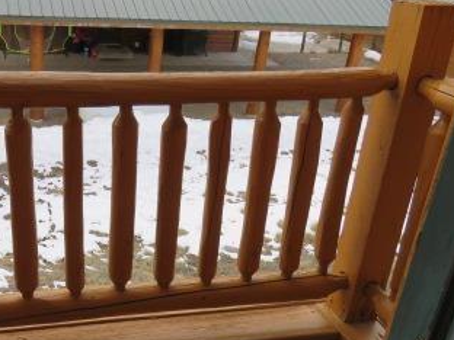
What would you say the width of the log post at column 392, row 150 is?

About 0.18 meters across.

